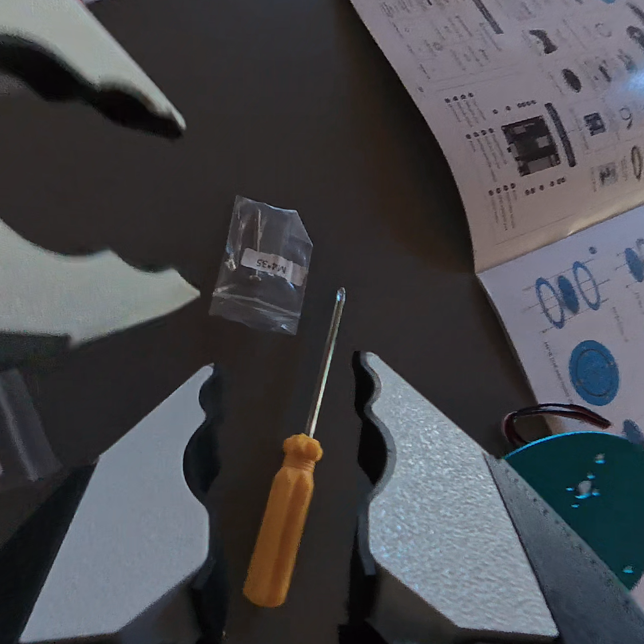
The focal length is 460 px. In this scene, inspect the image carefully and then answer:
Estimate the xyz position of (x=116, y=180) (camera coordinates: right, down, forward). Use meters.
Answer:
(-0.091, -0.059, 0.211)

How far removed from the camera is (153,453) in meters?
0.09

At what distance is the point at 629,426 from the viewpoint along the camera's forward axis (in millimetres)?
279

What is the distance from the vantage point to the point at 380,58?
0.29 metres

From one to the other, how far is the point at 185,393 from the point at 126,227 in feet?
0.40

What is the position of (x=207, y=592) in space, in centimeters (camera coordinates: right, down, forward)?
(-1.8, 4.2, 6.4)

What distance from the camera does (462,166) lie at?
272mm

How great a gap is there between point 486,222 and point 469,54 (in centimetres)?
10.5

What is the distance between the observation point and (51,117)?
0.21m

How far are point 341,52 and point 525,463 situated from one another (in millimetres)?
237

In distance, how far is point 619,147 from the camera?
32.8cm

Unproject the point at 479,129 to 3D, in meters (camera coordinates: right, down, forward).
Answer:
(0.085, -0.101, 0.285)

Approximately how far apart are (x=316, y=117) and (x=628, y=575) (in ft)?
0.90

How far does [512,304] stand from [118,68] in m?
0.22

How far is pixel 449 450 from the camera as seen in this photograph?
3.71 inches

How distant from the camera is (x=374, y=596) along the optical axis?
6.5 centimetres

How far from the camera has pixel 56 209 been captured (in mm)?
197
